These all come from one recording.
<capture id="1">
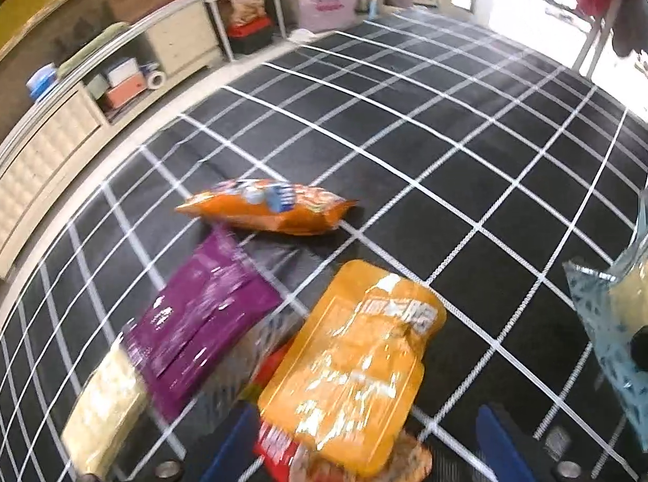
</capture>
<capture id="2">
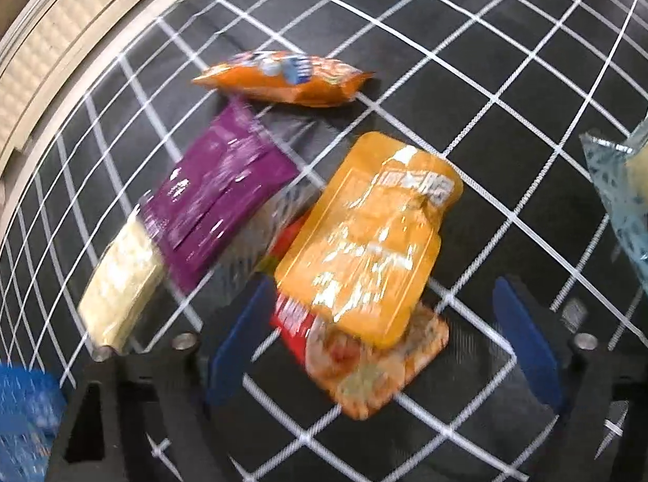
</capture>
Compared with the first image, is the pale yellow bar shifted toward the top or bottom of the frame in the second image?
top
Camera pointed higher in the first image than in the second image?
yes
